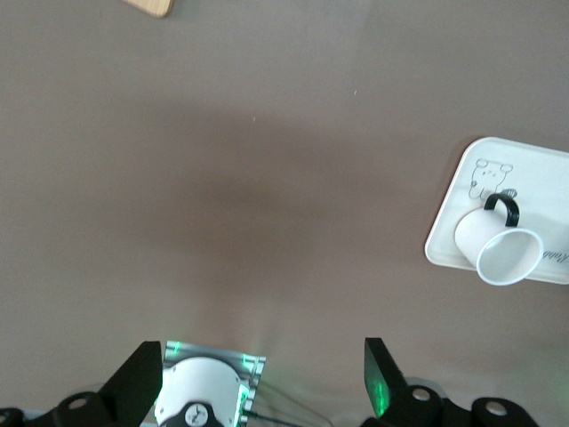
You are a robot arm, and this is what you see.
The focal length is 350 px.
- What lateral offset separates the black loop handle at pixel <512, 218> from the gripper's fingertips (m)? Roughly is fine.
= right 0.32
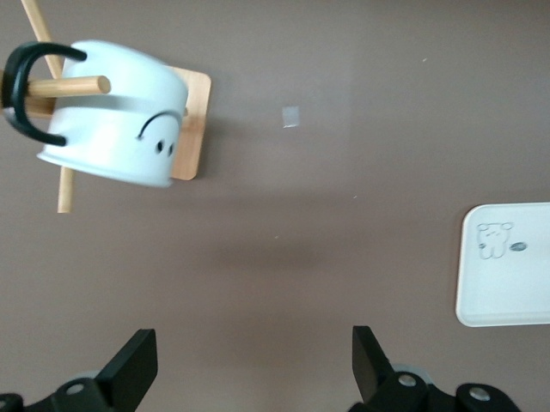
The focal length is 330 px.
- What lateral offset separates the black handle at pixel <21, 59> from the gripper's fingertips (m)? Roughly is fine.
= left 0.13
